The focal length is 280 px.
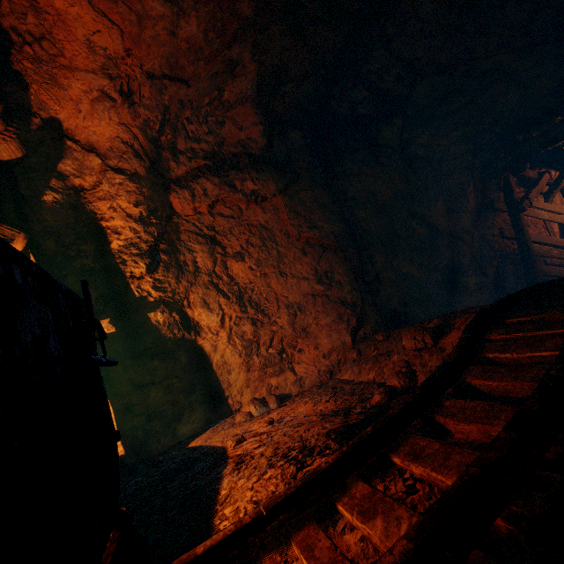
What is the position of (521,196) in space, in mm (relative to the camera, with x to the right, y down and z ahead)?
(5863, -2084, 6910)

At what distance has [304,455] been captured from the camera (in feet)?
6.32

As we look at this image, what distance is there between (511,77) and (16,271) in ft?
25.3

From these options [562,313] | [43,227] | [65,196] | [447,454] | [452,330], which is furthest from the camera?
[65,196]

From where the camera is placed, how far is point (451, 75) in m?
5.02

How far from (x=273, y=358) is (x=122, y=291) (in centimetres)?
226

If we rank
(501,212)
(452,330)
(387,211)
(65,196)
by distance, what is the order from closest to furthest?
(452,330) → (65,196) → (387,211) → (501,212)

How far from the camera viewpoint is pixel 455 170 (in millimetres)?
6473

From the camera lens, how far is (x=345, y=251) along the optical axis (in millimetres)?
4785

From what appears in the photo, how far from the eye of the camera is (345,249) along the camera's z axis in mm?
4801

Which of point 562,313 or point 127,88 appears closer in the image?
point 562,313

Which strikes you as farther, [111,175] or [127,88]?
[111,175]

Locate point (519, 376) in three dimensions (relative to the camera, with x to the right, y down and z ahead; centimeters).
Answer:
(145, 58, 172)

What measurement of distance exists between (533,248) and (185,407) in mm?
7563

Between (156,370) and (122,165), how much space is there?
2698 mm

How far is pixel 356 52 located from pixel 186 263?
454 centimetres

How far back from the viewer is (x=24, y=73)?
2924 mm

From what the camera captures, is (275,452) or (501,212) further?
(501,212)

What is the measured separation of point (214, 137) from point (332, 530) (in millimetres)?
4899

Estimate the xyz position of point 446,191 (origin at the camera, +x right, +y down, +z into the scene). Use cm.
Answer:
(379, -208, 650)

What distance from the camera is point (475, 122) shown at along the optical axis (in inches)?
246

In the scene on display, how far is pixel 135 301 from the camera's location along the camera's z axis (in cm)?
367

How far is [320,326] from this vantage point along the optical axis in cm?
431
